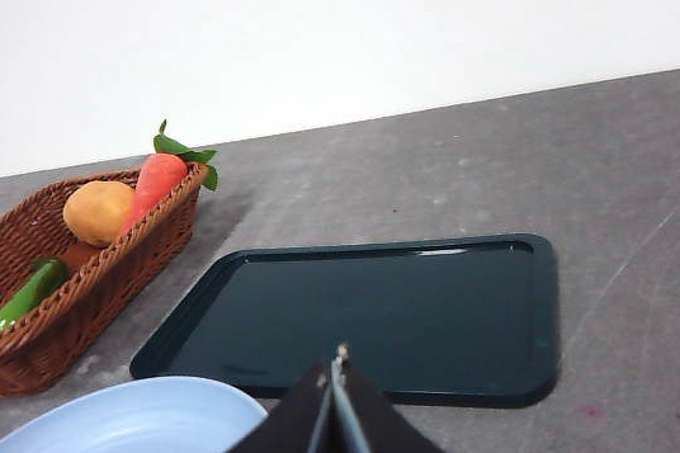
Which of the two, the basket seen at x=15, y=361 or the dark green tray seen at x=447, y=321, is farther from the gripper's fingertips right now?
the basket

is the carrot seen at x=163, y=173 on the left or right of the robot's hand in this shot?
left

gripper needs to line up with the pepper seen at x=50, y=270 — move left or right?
left

